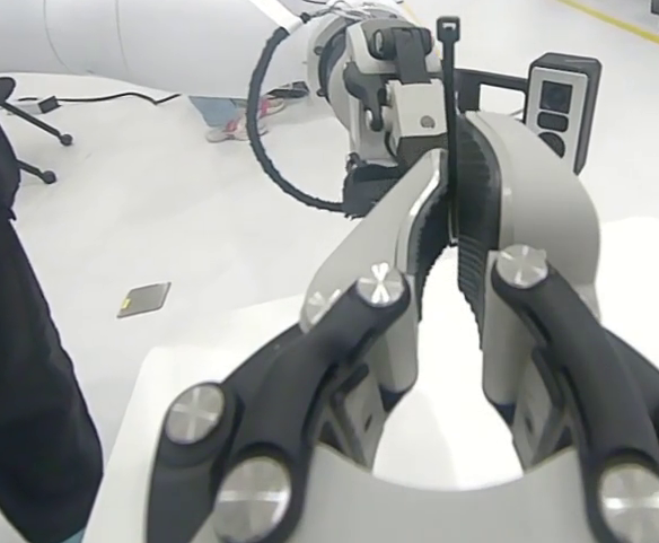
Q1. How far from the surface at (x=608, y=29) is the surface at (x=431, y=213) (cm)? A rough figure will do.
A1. around 376 cm

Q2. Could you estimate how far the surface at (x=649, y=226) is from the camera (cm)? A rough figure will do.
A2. around 55 cm

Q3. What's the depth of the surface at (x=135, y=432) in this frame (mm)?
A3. around 505 mm

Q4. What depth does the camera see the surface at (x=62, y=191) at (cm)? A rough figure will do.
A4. around 243 cm

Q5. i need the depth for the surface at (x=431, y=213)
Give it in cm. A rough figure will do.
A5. around 11 cm

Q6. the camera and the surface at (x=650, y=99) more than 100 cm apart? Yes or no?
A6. yes

